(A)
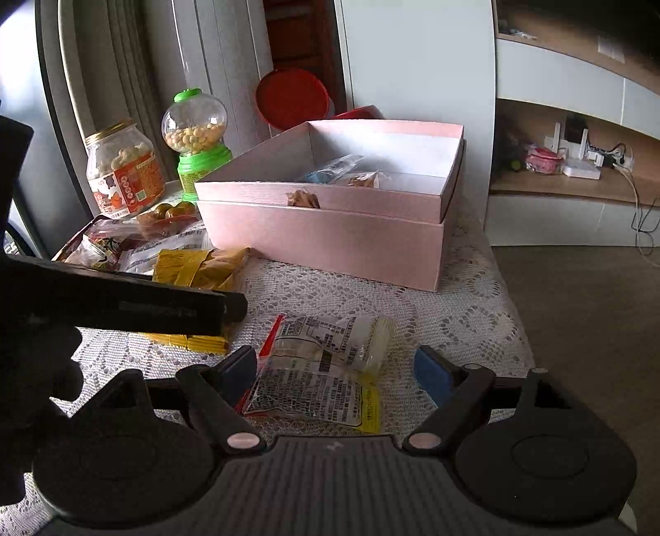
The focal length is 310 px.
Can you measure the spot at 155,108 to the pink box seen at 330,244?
76.3 cm.
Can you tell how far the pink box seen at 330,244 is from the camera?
20.4 cm.
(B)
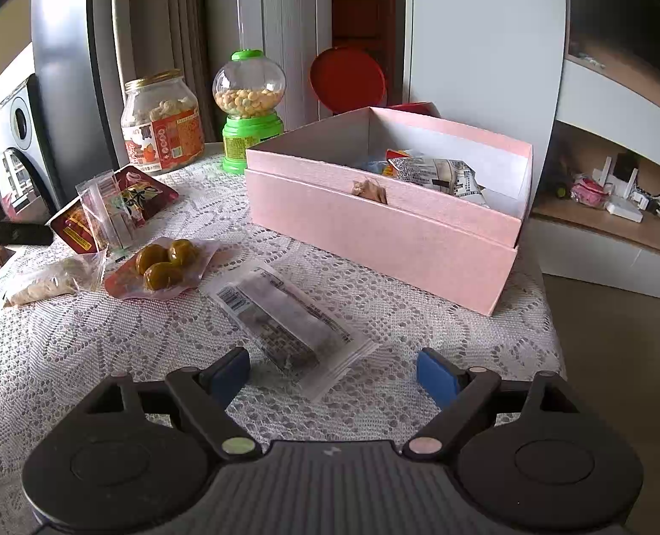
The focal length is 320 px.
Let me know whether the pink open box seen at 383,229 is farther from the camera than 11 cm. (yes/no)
Yes.
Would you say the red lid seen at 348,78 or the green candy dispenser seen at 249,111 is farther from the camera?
The red lid.
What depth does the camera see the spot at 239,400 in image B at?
14.0 cm.
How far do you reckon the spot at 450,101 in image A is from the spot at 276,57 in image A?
67.1 cm.
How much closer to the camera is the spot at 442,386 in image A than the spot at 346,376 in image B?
5.2 cm.
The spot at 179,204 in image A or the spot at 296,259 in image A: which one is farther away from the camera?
The spot at 179,204 in image A.
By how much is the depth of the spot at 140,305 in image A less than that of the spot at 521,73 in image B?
50.4 cm.
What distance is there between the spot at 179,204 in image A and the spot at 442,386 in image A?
34.3 cm.
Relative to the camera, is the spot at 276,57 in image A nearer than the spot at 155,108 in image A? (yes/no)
No.
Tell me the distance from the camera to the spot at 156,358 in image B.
15.6 cm.
